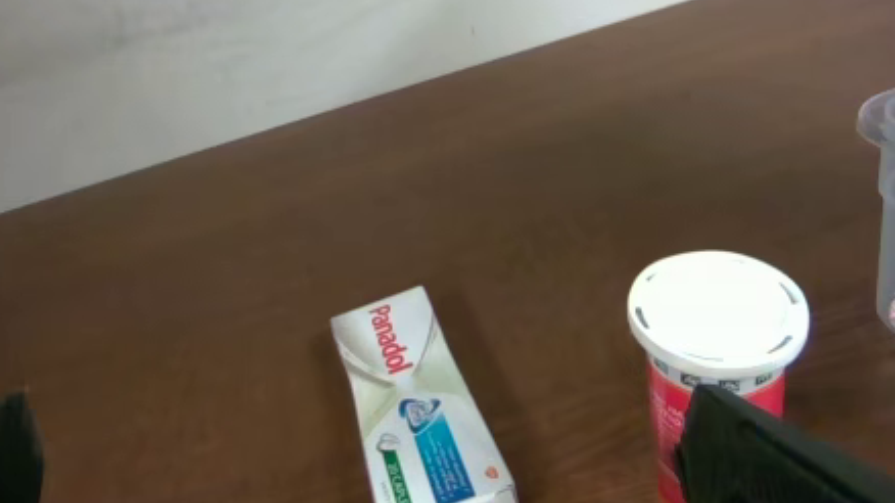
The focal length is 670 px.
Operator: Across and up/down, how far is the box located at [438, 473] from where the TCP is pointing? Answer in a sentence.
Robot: Move 0.027m right and 0.132m down to align with the box located at [438, 473].
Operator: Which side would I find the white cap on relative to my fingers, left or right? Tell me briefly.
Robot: right
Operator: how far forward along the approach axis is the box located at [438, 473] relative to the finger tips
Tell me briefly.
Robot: The box located at [438, 473]: 0.105m.
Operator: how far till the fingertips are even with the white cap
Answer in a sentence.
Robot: It's 0.047m.
